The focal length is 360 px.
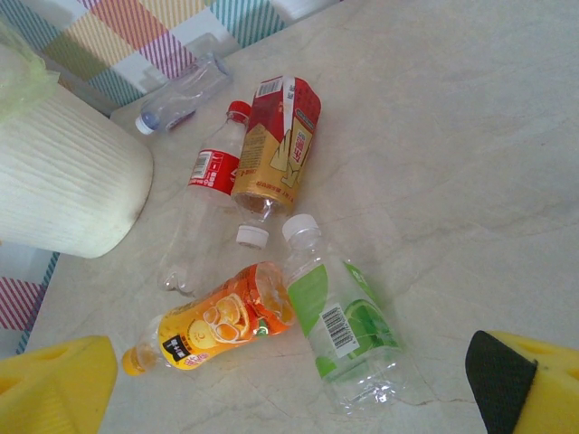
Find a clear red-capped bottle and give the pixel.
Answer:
[205, 204]

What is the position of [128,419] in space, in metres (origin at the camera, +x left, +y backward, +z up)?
(0.181, -0.405, -0.233)

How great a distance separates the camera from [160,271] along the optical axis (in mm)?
374

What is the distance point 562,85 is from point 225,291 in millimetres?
321

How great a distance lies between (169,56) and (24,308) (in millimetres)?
541

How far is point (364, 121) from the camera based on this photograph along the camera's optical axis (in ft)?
1.23

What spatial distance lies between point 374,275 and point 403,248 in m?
0.03

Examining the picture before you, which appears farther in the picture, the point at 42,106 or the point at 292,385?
the point at 42,106

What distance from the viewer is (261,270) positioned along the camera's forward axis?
311 millimetres

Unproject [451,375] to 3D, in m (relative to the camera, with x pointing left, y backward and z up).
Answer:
(-0.117, -0.247, -0.110)

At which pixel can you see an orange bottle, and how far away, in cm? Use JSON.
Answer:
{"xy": [214, 322], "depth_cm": 30.9}

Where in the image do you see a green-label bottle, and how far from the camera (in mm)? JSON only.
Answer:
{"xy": [341, 322], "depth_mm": 246}

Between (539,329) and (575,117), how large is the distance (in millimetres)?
160

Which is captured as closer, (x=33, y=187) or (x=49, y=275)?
(x=33, y=187)

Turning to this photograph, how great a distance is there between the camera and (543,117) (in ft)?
0.91

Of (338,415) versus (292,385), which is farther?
(292,385)

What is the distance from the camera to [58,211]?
1.537 feet

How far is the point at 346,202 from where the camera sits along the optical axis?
34.9 cm

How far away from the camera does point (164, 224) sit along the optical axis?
1.667 feet

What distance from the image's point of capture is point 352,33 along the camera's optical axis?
0.44 metres
